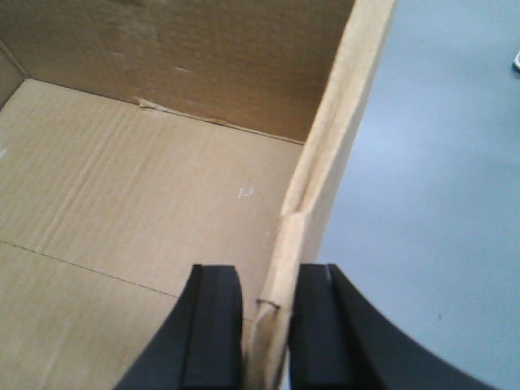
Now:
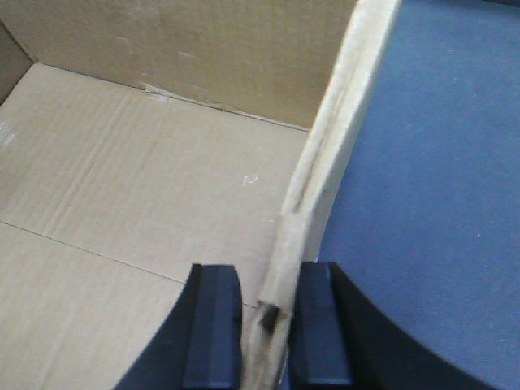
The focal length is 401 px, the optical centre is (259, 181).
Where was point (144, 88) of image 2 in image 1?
[138, 103]
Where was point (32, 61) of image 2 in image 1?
[25, 76]
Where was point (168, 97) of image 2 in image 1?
[162, 112]
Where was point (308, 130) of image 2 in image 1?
[301, 142]
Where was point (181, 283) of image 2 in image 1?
[177, 298]
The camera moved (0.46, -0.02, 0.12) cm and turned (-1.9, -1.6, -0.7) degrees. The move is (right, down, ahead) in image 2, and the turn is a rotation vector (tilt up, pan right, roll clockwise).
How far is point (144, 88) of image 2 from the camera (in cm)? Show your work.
Match in image 1: (138, 103)
Lens distortion: small
Without the rotation = (138, 103) rotated by (1.9, 1.6, 0.7) degrees = (150, 88)
Shift in x = 150 - 144 = 6 px, too small to triangulate
Estimated depth ≈ 35.3 cm
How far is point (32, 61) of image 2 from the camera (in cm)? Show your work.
Match in image 1: (25, 76)
Lens distortion: small
Without the rotation = (25, 76) rotated by (1.9, 1.6, 0.7) degrees = (39, 61)
Shift in x = 39 - 32 = 7 px, too small to triangulate
Estimated depth ≈ 37.9 cm
